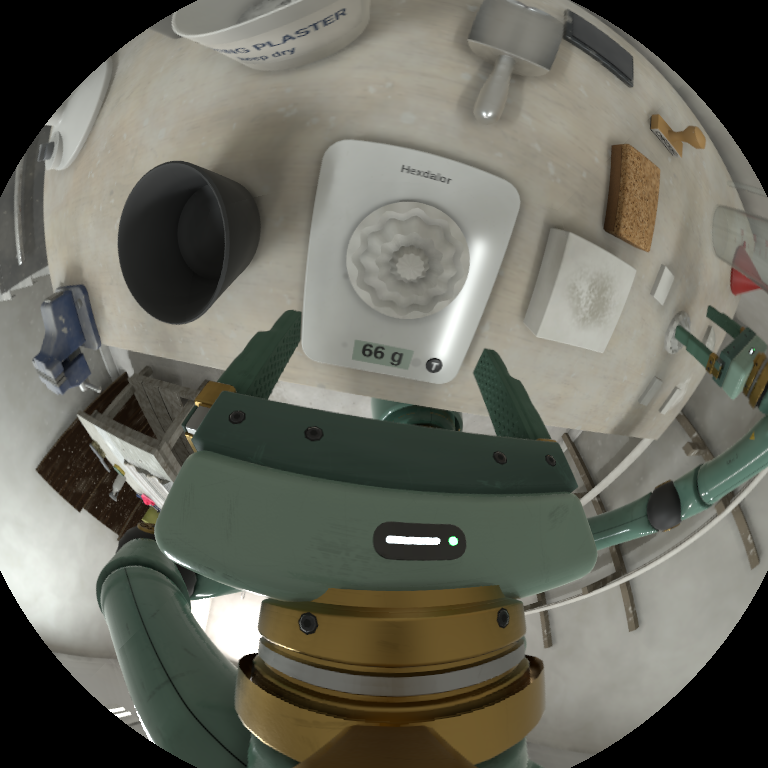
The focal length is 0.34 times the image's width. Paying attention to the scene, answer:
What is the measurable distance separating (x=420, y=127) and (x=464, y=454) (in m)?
0.246

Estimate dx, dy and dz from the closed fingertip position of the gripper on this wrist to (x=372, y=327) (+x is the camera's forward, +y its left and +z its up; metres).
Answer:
(0.091, 0.017, 0.029)

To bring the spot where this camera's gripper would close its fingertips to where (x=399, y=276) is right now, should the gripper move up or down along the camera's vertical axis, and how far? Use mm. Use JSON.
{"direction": "up", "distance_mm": 60}

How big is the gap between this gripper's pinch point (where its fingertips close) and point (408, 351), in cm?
10.8

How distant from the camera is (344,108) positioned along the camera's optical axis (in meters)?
0.126

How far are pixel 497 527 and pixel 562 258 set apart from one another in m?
0.232

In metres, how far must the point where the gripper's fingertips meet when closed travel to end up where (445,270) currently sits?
0.088

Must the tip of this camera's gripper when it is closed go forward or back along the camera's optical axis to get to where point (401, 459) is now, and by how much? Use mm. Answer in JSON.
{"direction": "back", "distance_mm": 91}

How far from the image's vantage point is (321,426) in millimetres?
62

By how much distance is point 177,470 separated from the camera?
3.491 ft

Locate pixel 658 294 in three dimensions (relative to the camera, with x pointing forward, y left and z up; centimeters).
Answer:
(18.8, -37.2, 12.1)

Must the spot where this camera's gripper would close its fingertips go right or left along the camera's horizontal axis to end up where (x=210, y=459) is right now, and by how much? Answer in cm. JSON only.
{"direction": "left", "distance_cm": 4.4}

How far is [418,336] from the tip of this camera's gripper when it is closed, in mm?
102

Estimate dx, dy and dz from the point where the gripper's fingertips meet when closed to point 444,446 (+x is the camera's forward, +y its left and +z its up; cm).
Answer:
(-8.6, -1.0, -4.1)

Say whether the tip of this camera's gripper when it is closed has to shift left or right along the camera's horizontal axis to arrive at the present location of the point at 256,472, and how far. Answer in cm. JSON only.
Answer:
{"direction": "left", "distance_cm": 3.2}

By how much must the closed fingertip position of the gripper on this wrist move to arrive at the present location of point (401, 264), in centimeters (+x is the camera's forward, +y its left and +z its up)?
(3.0, -0.8, 6.6)

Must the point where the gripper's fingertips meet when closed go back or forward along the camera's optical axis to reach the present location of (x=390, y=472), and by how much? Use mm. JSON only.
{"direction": "back", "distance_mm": 95}

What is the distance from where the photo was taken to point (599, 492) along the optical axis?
3.670 ft

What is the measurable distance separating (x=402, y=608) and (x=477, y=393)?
305mm

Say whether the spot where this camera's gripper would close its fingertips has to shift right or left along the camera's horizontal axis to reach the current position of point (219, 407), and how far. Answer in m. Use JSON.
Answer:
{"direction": "left", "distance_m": 0.049}
